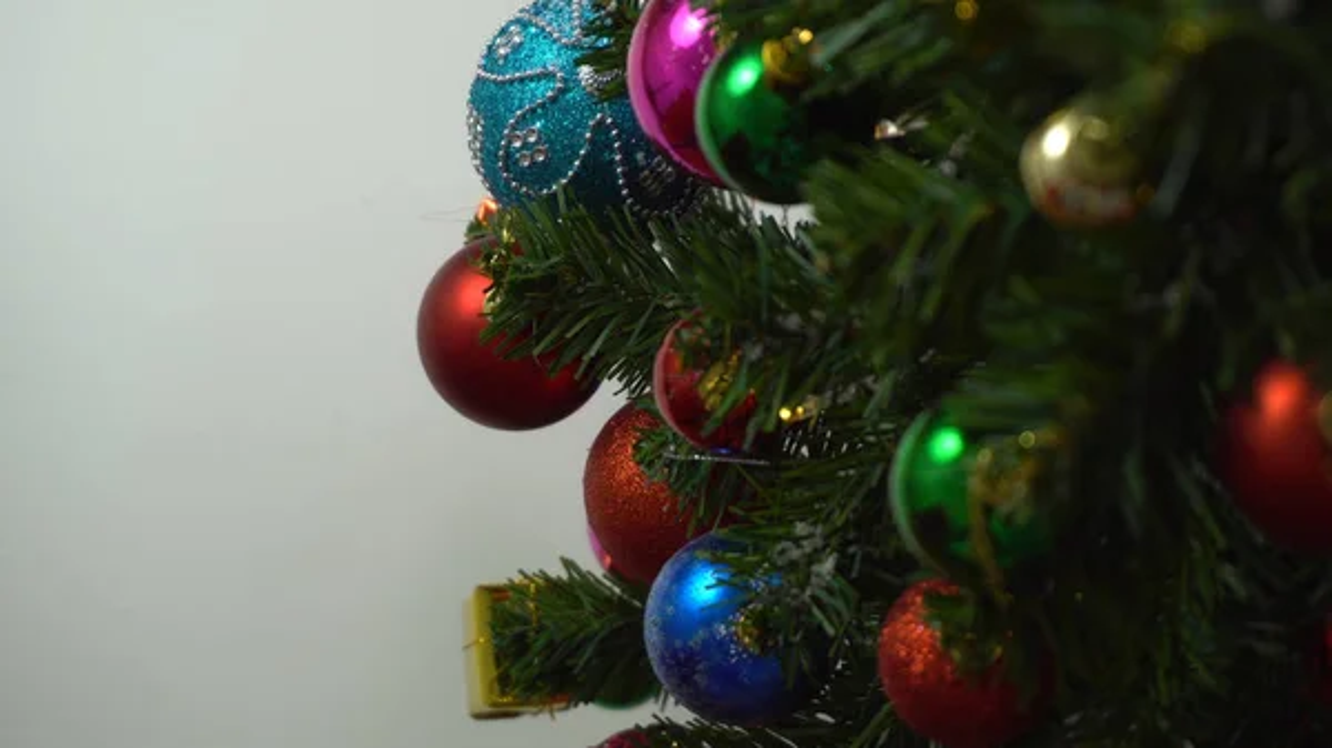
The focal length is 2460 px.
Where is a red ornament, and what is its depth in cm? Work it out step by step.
Location: (485, 362)
Endpoints: (429, 287), (545, 425)
Size in the image = √((545 − 429)² + (425 − 287)²) = 180 px
Actual size ≈ 6.5 cm
Distance from the camera = focal length × actual size ÷ size in the image = 2460 × 6.5 ÷ 180 = 88.8 cm
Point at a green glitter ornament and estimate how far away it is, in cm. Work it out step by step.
Location: (769, 118)
Endpoints: (758, 41), (782, 203)
Size in the image = √((782 − 758)² + (203 − 41)²) = 164 px
Actual size ≈ 4.6 cm
Distance from the camera = focal length × actual size ÷ size in the image = 2460 × 4.6 ÷ 164 = 69.0 cm
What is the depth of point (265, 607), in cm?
124.1
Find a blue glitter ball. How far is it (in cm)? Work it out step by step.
Location: (713, 644)
Endpoints: (667, 562), (762, 722)
Size in the image = √((762 − 667)² + (722 − 562)²) = 186 px
Actual size ≈ 5.9 cm
Distance from the camera = focal length × actual size ÷ size in the image = 2460 × 5.9 ÷ 186 = 78.0 cm
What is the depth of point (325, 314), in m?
1.272
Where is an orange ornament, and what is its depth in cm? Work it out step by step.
Location: (631, 502)
Endpoints: (611, 418), (651, 582)
Size in the image = √((651 − 611)² + (582 − 418)²) = 169 px
Actual size ≈ 5.9 cm
Distance from the camera = focal length × actual size ÷ size in the image = 2460 × 5.9 ÷ 169 = 85.9 cm
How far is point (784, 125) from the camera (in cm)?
69.4
